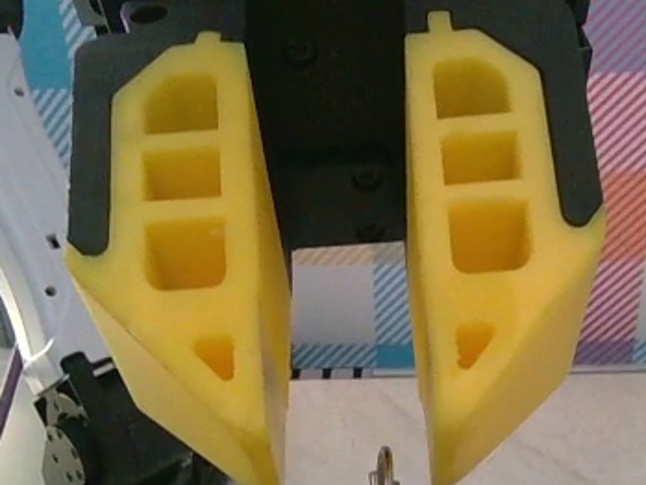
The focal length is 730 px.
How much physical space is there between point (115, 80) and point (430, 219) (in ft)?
0.17

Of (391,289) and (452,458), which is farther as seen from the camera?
(391,289)

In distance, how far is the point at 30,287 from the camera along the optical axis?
37.6 centimetres

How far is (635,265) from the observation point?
0.68 meters

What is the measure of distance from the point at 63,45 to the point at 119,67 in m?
0.57

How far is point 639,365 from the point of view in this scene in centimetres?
67.3

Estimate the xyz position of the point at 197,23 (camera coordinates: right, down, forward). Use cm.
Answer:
(-2.0, -3.5, 12.3)

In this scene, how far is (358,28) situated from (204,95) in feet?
0.11

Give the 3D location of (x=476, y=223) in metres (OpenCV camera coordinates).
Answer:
(0.021, -0.003, 0.099)

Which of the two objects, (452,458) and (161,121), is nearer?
(452,458)

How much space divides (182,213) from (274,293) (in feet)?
0.07

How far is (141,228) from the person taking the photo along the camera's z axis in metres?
0.10

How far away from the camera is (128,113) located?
0.361ft

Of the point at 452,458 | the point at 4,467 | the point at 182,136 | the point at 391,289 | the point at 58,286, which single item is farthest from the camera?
the point at 391,289

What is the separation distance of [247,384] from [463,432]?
0.03 m

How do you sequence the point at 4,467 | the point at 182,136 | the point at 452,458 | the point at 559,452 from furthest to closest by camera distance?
the point at 4,467 → the point at 559,452 → the point at 182,136 → the point at 452,458

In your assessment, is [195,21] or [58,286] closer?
[195,21]

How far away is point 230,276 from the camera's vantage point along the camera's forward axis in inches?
3.80

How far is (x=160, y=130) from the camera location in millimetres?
113

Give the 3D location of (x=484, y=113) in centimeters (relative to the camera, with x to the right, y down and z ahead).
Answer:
(2.5, -2.0, 11.3)

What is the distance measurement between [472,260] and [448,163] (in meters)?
0.01

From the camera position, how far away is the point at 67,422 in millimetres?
379

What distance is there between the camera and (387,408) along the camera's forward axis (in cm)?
59.7
